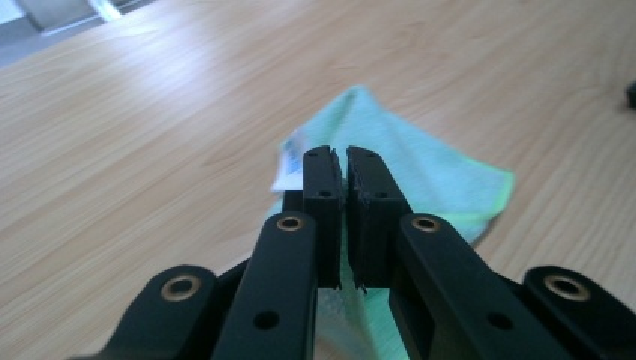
estimated depth of the point at (48, 264) - 19 cm
measured depth of the cloth at (435, 176) - 23 cm
the point at (66, 306) distance to camera - 18 cm
the point at (462, 41) range from camera - 31 cm
the point at (455, 194) camera distance - 22 cm
real distance the cloth at (435, 176) to the point at (261, 137) - 13 cm
the point at (77, 44) z-depth - 30 cm
